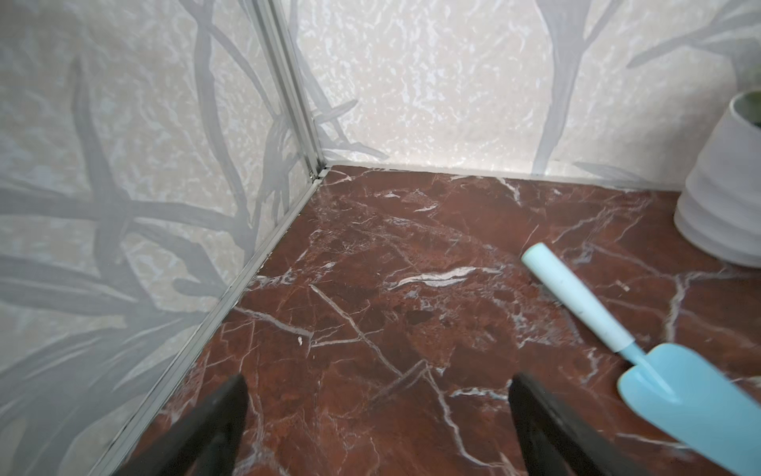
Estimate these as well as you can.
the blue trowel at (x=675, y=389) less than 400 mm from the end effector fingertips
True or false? true
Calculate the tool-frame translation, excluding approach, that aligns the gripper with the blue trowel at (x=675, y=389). 223 mm right, 97 mm down
